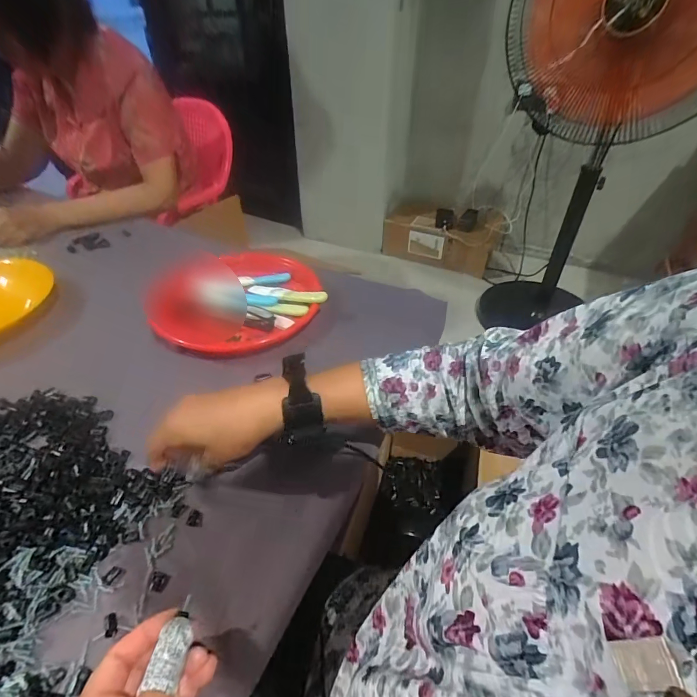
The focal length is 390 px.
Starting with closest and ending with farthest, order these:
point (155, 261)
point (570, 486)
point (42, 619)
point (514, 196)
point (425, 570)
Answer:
point (570, 486) < point (425, 570) < point (42, 619) < point (155, 261) < point (514, 196)

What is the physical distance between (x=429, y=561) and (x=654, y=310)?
21.2 centimetres

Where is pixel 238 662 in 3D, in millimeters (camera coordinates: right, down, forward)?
(-83, 238, 292)

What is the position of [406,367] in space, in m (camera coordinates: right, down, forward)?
(0.055, 0.018, 0.366)

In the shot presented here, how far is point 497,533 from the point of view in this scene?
0.214m

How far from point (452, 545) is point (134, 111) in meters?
1.077

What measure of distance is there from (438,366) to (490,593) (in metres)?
0.199

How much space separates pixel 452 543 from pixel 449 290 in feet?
5.034

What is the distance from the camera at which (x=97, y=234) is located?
844 millimetres

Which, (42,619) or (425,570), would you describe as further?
(42,619)

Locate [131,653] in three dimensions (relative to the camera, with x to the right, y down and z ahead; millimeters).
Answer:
(-146, 205, 260)

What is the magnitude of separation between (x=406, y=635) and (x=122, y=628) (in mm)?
223

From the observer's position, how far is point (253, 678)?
0.287m

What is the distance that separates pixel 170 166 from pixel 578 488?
3.397 feet

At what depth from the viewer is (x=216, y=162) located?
1100mm

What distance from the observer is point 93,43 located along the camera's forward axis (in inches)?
31.08

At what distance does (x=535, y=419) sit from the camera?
30.8 centimetres

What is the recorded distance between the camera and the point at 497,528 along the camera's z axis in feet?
0.711

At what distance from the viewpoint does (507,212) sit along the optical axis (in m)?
1.805

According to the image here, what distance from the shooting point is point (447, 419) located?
37.4 cm

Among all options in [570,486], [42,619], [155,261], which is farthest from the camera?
[155,261]

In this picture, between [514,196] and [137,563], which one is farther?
[514,196]

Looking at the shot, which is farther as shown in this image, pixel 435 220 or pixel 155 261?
pixel 435 220
